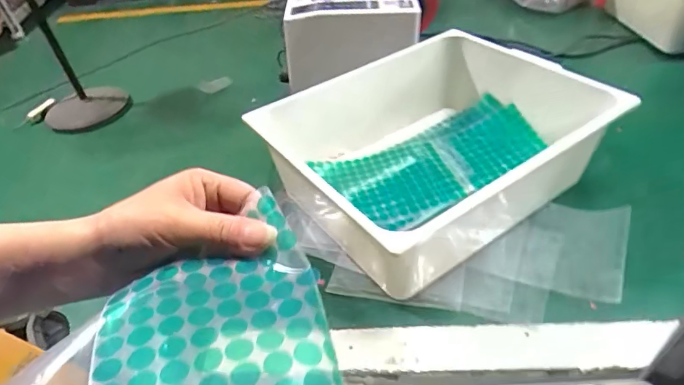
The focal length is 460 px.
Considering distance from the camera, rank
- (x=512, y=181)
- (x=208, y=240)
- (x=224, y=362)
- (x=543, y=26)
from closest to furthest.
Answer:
1. (x=224, y=362)
2. (x=208, y=240)
3. (x=512, y=181)
4. (x=543, y=26)

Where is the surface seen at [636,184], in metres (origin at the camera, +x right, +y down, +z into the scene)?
(0.384, -0.011, 0.600)

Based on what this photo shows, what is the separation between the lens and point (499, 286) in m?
0.48

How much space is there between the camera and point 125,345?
0.20m

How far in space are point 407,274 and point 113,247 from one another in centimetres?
28.7

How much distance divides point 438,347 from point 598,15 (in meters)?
0.93

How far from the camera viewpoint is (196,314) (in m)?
0.21

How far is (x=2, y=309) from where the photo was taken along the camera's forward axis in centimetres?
26.6

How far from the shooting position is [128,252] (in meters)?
0.24

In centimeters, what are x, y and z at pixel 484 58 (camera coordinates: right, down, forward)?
(19.6, -18.4, 63.3)

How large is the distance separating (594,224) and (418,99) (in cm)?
30.1

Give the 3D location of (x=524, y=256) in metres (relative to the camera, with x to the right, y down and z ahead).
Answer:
(0.197, 0.069, 0.496)

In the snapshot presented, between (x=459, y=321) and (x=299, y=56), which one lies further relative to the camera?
(x=299, y=56)

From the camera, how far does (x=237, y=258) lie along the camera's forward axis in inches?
9.44

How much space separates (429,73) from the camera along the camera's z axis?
2.176ft

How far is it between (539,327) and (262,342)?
337mm

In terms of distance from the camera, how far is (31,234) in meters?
0.26

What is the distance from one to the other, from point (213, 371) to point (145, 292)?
0.220ft

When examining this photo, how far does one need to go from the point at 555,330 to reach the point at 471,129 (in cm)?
30.4

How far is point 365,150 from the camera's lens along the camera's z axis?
668 mm

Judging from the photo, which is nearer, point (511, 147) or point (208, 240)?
point (208, 240)

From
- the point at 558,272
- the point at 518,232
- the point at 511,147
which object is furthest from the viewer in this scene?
the point at 511,147

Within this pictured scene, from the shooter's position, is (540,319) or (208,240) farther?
(540,319)
